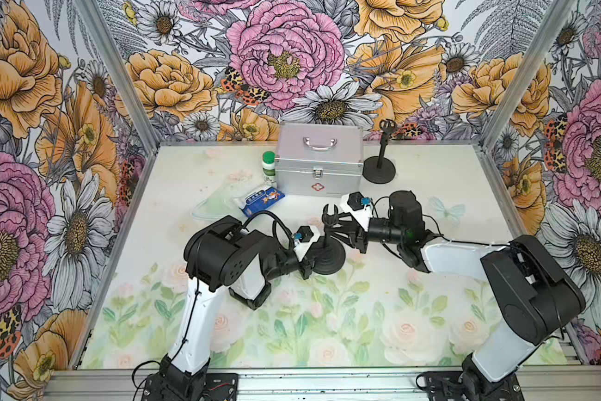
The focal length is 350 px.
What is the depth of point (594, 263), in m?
0.820
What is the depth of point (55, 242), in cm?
79.0
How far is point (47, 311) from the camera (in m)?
0.766
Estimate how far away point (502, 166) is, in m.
1.197
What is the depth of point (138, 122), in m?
1.177
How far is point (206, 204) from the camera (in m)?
1.076
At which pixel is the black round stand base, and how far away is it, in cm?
(370, 169), 115.7 cm
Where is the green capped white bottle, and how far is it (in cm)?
(267, 162), 105.6 cm
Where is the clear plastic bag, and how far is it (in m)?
(225, 202), 1.076 m
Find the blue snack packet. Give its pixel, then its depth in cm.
(258, 202), 105.1 cm
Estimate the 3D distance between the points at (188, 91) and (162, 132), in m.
0.220
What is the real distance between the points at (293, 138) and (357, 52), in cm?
30.9
